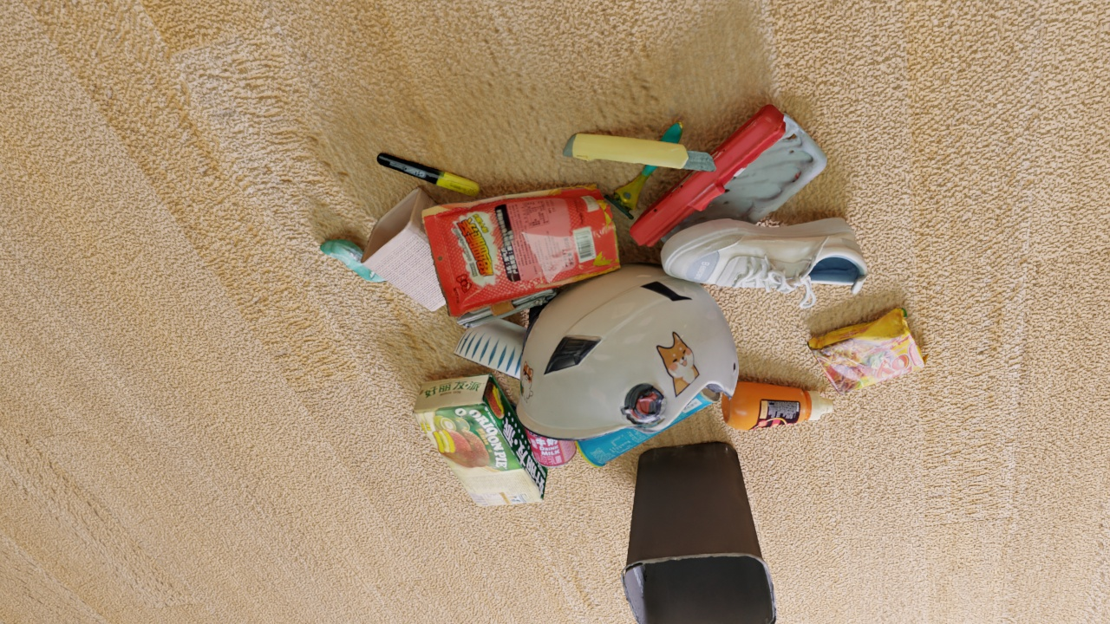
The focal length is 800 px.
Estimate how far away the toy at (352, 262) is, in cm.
99.9
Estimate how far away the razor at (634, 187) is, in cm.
89.2
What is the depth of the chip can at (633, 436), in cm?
111.1
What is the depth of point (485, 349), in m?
1.010
